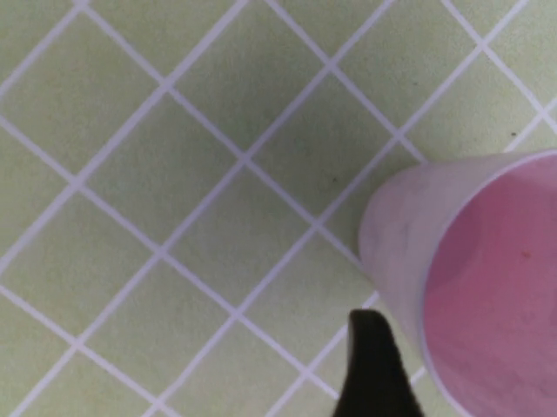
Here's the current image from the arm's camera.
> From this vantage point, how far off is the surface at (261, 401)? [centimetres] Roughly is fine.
21 cm
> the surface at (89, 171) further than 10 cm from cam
Yes
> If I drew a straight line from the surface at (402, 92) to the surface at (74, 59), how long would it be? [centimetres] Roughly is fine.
12 cm
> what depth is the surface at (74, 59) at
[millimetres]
188 mm
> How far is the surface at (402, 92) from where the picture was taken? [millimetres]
206 mm
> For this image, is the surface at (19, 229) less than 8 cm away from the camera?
No
